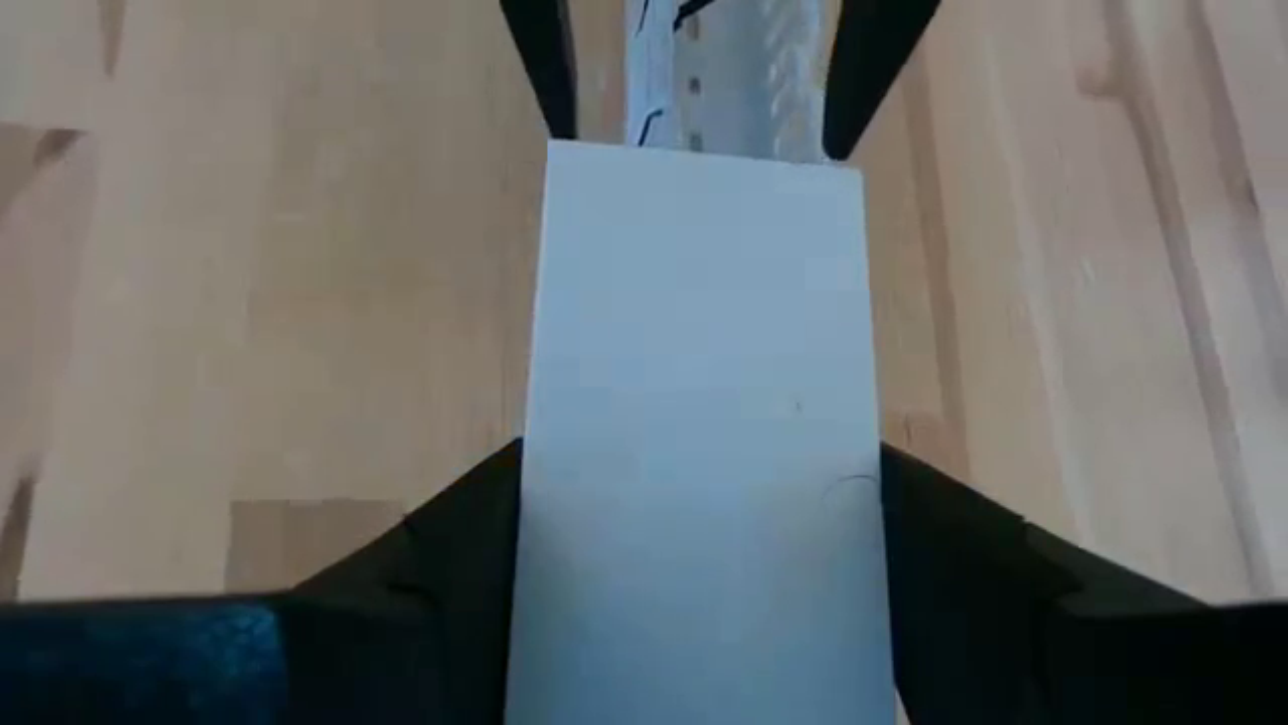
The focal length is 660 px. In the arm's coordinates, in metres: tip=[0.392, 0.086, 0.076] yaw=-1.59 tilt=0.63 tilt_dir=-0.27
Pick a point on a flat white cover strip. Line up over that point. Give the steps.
Flat white cover strip: pixel (703, 383)
Spot straight below the gripper: (703, 477)
Offset right in the image ≈ -0.006 m
Offset up in the image ≈ 0.011 m
Image right, in the arm's axes = (cos(yaw), sin(yaw)) = (cos(-1.59), sin(-1.59)) = (-0.019, -1.000)
Image up, in the arm's axes = (-sin(yaw), cos(yaw)) = (1.000, -0.019)
Move = offset right * image right + offset up * image up = -0.006 * (-0.019, -1.000) + 0.011 * (1.000, -0.019) = (0.011, 0.006) m
Goal = tip + move = (0.392, 0.086) + (0.011, 0.006) = (0.403, 0.092) m
Distance to move = sqrt(0.011^2 + 0.006^2) = 0.013 m
Already lined up (within 0.02 m)? 0.013 < 0.02, so yes
